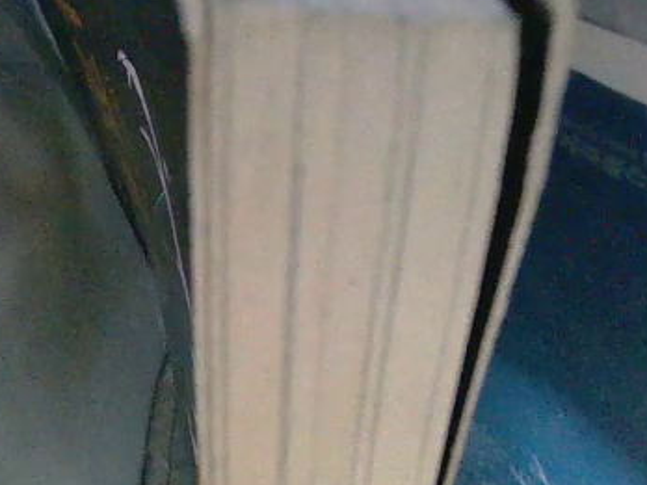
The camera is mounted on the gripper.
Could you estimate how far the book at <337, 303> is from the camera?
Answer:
About 4.5 cm
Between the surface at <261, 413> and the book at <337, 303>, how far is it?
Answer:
About 0.9 cm
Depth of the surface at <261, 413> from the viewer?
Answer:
About 4.7 cm
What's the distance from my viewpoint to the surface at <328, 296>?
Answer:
About 4.5 cm
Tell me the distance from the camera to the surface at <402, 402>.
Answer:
About 4.8 cm
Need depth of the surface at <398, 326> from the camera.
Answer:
About 4.6 cm
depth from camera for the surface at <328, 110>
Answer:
About 4.1 cm
